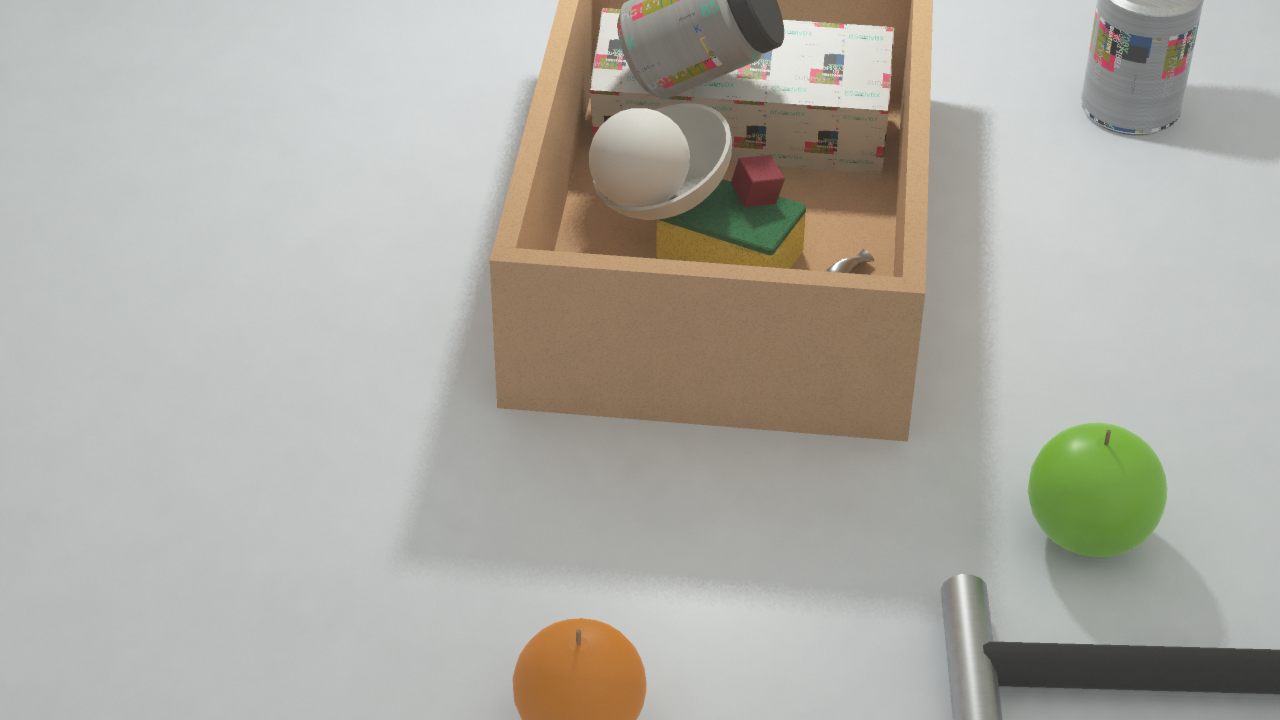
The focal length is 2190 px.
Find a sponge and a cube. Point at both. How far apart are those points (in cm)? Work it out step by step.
Sponge: pixel (734, 232), depth: about 145.7 cm
Cube: pixel (757, 180), depth: about 145.6 cm
Offset in the image plane: about 3.8 cm
Depth offset = 145.7 - 145.6 = 0.1 cm
Straight-line distance = sqrt(offset in the image plane^2 + depth offset^2) = sqrt(3.8^2 + 0.1^2) = 3.8 cm
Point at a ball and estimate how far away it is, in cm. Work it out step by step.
Location: (639, 158)
Opposite edges: (589, 157), (689, 157)
Apparent size = 689 - 589 = 100 px
Real size: about 6.5 cm
Depth = focal length * real size / apparent size = 2190 * 6.5 / 100 = 142.3 cm
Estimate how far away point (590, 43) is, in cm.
162.2
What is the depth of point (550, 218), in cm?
147.2
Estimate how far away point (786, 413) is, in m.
1.365
